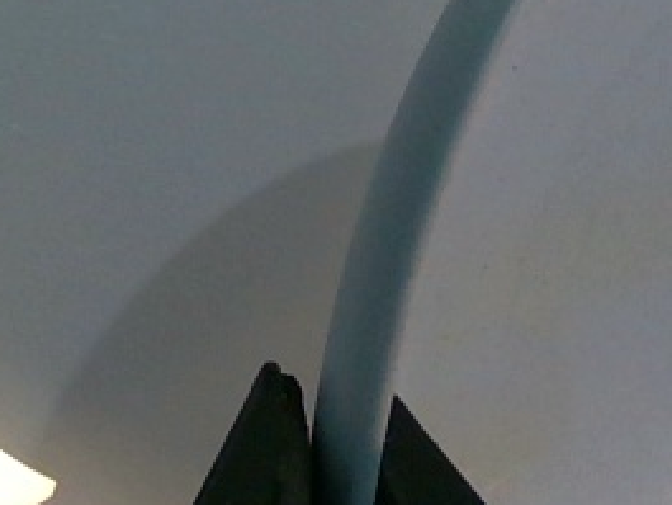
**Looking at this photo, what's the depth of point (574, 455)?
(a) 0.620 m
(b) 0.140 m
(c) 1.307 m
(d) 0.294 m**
b

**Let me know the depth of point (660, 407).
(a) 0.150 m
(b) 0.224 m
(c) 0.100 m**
a

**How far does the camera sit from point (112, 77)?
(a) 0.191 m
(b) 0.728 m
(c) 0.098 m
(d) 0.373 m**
a

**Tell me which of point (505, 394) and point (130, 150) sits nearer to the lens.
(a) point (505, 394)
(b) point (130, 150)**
a

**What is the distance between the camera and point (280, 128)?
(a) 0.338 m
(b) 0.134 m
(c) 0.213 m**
c

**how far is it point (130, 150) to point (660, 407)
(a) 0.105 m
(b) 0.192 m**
a

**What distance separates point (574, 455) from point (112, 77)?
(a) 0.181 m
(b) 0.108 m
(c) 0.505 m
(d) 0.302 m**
b

